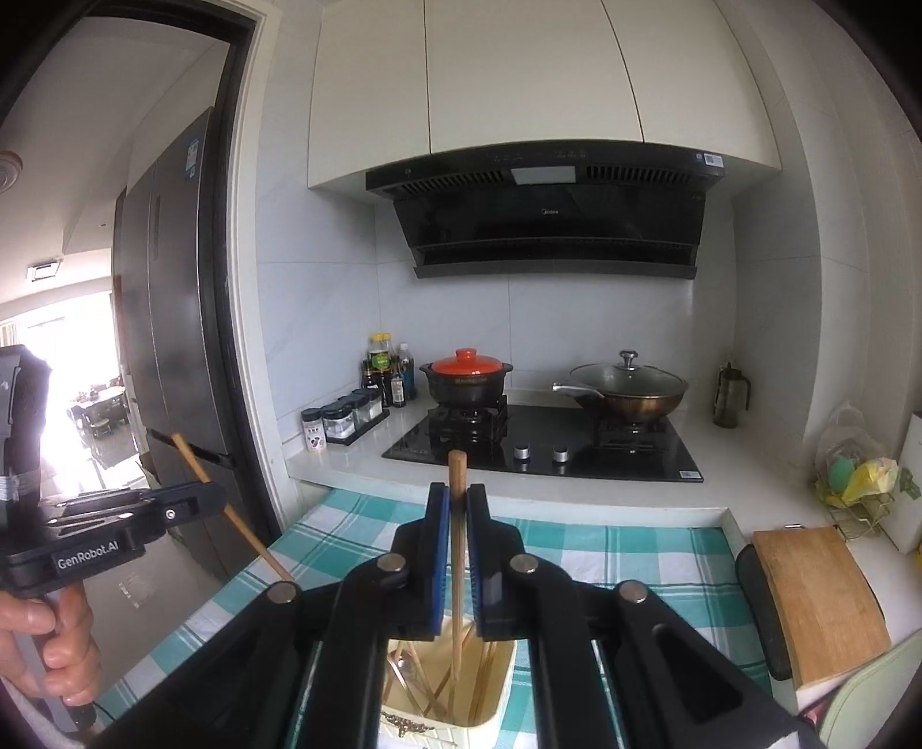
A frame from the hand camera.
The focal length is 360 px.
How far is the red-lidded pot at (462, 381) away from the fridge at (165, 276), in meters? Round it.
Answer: Approx. 0.99 meters
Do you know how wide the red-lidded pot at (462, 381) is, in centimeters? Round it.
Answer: Approx. 22 centimeters
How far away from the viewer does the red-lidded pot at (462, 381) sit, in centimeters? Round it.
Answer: Approx. 88 centimeters
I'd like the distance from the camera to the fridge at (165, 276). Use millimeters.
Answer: Approx. 782 millimeters
